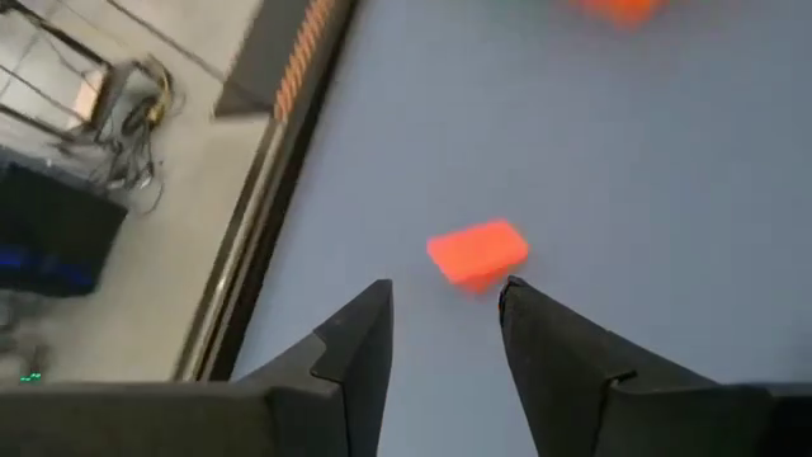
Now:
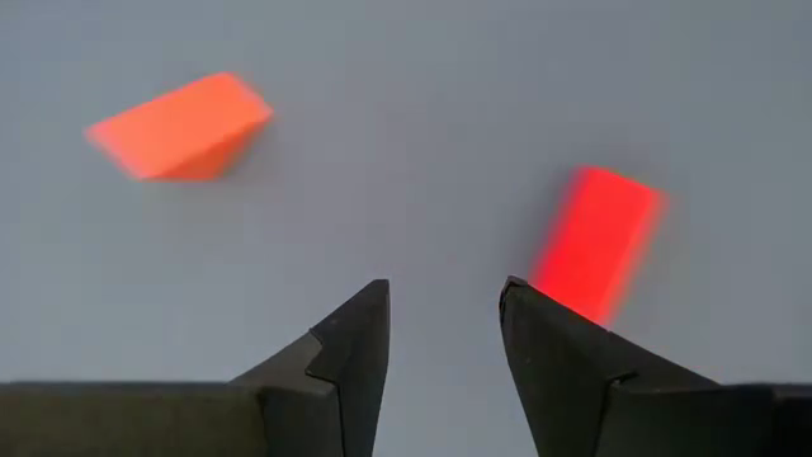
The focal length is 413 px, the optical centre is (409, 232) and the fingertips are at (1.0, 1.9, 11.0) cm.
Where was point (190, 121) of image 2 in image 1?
[484, 248]
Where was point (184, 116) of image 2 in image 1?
[480, 244]
